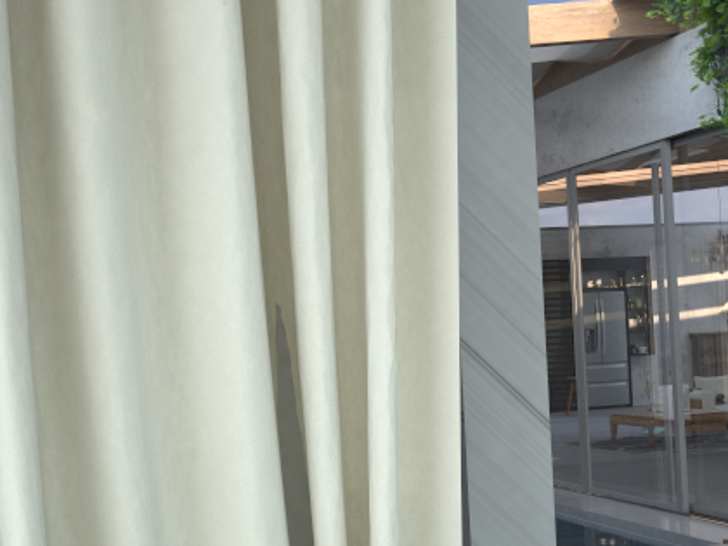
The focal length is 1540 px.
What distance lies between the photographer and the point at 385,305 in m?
2.10

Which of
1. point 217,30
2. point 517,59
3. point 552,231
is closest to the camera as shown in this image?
point 217,30

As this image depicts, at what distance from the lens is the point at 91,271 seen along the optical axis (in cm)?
199

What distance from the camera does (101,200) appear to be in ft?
6.54

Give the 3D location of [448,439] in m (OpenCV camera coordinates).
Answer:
(0.12, 0.24, 2.16)

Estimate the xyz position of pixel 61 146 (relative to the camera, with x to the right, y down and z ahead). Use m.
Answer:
(-0.39, -0.16, 2.01)

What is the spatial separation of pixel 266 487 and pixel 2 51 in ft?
2.15

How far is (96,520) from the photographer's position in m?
2.00

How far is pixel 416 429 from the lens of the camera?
2.21 metres

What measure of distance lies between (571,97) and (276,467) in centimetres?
1100

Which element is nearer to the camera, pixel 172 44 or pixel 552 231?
pixel 172 44

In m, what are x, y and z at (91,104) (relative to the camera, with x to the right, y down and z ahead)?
(-0.35, -0.21, 1.99)

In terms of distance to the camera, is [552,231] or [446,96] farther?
[552,231]

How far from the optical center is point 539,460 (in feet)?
7.63

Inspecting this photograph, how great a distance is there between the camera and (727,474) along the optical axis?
10.5m

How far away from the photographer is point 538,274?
2339 millimetres

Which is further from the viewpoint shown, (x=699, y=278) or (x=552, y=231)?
(x=552, y=231)

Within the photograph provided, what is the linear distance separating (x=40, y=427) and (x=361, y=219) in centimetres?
52

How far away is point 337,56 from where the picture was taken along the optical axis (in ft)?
7.25

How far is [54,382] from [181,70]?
45 cm

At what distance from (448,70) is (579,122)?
1065cm

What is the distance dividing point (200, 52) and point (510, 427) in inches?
28.7

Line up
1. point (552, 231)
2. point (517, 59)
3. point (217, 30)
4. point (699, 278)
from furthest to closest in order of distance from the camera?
point (552, 231) → point (699, 278) → point (517, 59) → point (217, 30)
